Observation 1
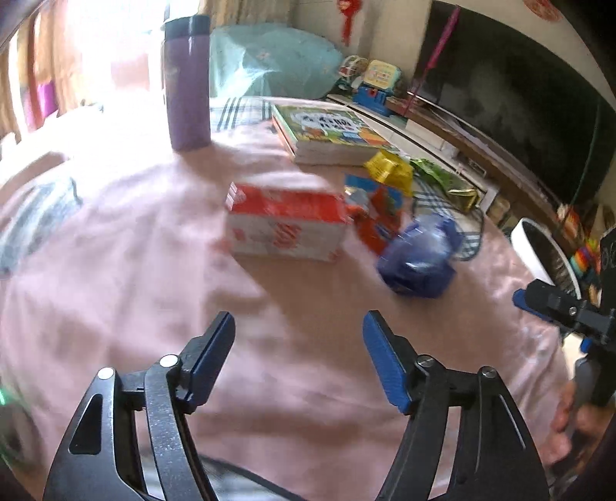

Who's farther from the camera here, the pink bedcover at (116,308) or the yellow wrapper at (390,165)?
The yellow wrapper.
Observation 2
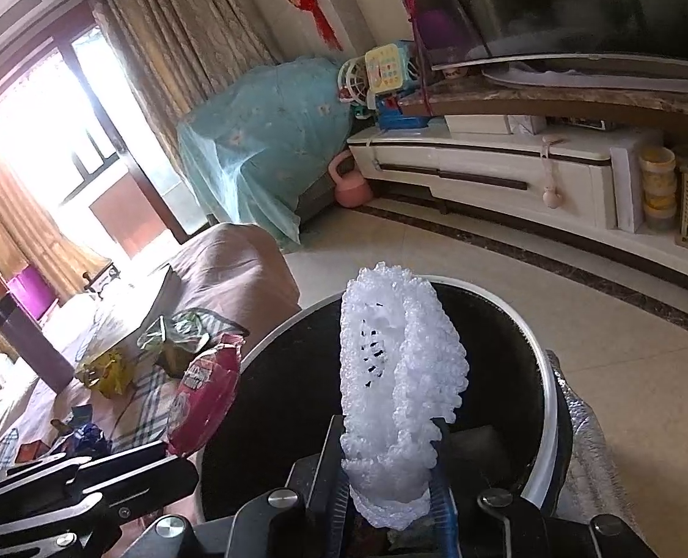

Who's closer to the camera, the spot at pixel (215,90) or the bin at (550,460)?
The bin at (550,460).
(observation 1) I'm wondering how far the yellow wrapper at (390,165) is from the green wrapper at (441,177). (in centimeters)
11.9 centimeters.
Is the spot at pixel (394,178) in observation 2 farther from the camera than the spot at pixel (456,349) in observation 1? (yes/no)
Yes.
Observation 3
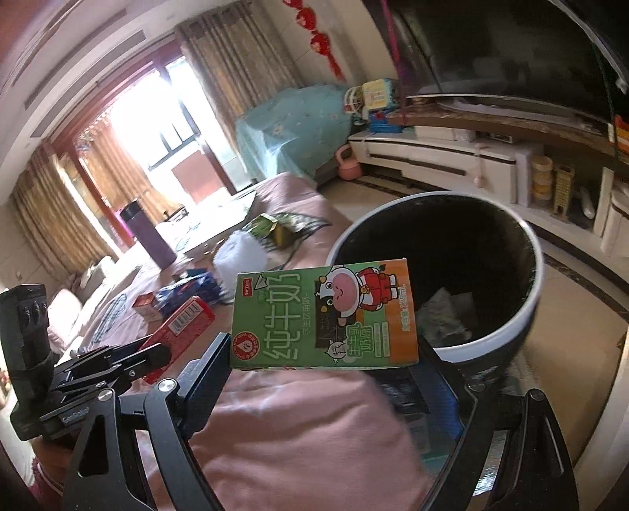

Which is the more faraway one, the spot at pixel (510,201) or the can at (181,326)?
The spot at pixel (510,201).
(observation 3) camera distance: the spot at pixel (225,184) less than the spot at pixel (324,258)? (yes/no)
No.
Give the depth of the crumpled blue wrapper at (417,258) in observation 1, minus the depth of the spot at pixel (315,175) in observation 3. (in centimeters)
-147.6 centimeters.
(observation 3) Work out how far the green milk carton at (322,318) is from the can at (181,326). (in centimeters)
14.0 centimeters.
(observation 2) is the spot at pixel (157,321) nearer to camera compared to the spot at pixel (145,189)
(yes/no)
Yes.
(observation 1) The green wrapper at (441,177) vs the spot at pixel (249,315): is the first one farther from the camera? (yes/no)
Yes.
